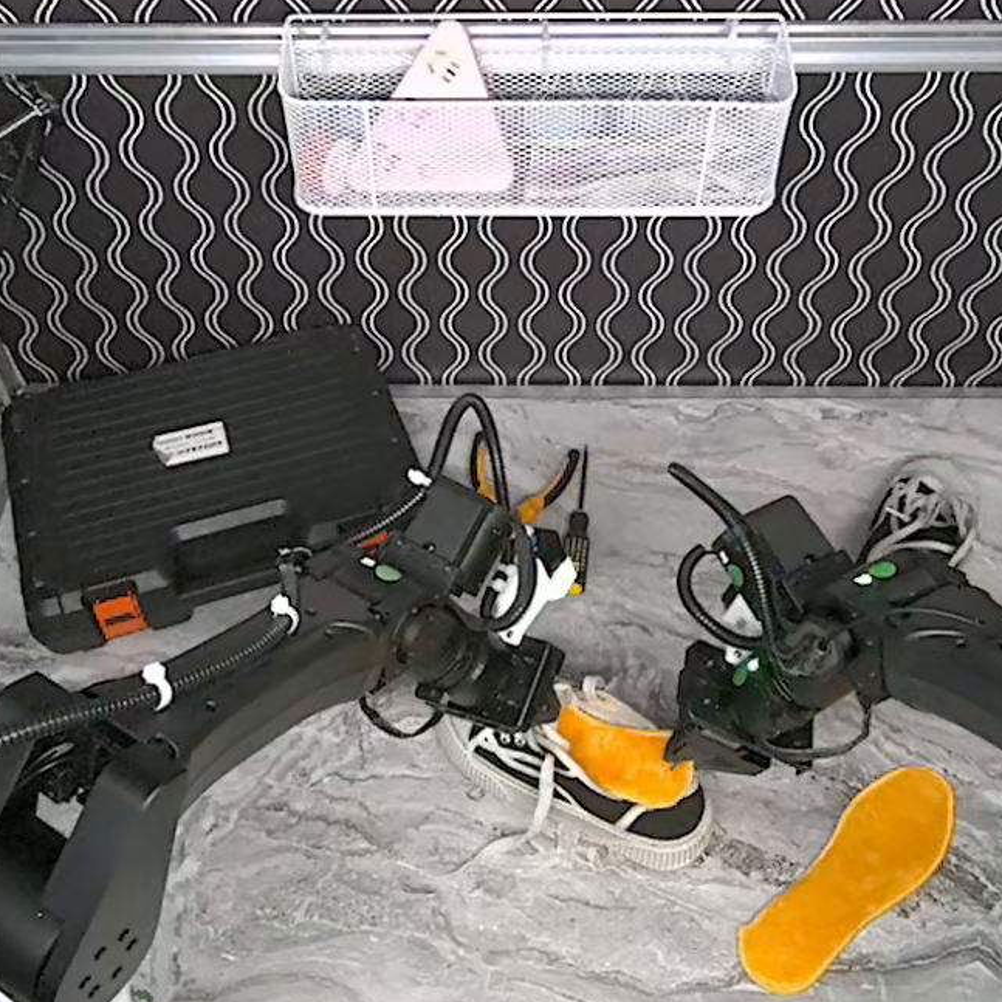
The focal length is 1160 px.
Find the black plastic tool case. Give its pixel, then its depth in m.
(133, 494), 1.057 m
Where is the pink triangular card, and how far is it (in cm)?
(414, 150), 89.6 cm
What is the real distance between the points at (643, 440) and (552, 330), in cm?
15.3
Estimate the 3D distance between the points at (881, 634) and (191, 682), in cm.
36.2
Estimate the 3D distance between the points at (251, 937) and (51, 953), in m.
0.422
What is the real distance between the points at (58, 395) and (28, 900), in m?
0.765
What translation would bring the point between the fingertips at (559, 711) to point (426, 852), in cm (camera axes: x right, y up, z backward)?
-10.4, -11.6, -2.8
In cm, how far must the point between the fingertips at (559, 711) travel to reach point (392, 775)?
16.6
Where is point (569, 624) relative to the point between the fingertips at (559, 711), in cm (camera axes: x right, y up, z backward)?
1.7, 5.1, -16.0
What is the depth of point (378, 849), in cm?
92.0
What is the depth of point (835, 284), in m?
1.165
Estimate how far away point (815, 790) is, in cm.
95.0
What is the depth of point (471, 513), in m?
0.730
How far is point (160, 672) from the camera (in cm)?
52.0
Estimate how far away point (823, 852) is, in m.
0.913
